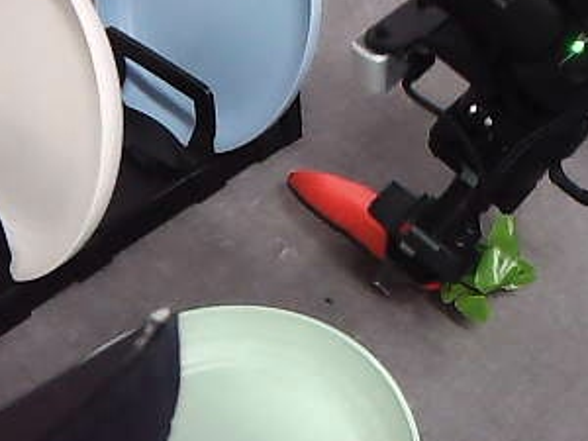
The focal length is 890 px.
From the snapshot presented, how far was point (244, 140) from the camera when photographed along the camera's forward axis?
0.588m

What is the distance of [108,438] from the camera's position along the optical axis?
0.110m

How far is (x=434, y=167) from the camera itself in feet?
2.009

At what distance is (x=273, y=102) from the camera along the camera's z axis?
0.581m

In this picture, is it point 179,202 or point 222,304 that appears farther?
point 179,202

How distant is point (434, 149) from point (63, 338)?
23.9cm

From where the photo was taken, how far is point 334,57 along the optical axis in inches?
27.73

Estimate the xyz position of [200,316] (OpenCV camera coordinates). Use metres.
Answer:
(-0.050, 0.052, 0.505)

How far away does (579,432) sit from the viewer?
0.467 m

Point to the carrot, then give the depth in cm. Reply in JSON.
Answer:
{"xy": [343, 212], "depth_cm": 56.3}

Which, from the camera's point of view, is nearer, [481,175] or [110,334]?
[481,175]

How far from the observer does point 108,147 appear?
48.6 centimetres

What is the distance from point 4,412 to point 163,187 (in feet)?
1.619

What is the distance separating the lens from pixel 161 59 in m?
0.591

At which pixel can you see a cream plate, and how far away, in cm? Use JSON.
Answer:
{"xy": [4, 100], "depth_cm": 55.9}

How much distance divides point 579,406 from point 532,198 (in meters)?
0.159

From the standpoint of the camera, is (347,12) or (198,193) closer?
(198,193)

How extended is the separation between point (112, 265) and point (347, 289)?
14.6 centimetres

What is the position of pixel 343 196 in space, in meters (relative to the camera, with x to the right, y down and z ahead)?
(0.032, -0.015, 0.567)
